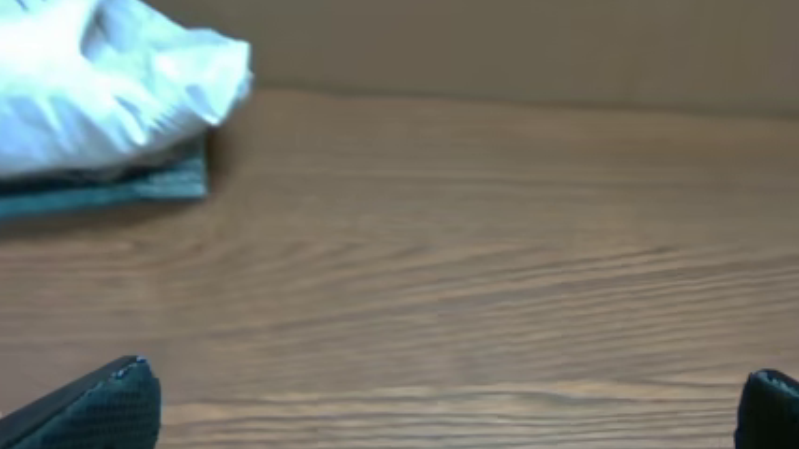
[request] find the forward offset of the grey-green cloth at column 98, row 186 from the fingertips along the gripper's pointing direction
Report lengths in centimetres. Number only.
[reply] 27.4
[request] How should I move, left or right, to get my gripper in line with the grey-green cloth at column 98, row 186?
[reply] left
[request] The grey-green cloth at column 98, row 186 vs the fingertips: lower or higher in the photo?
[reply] higher
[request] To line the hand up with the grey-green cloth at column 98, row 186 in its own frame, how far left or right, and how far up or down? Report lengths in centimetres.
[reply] left: 22.7, then down: 10.3
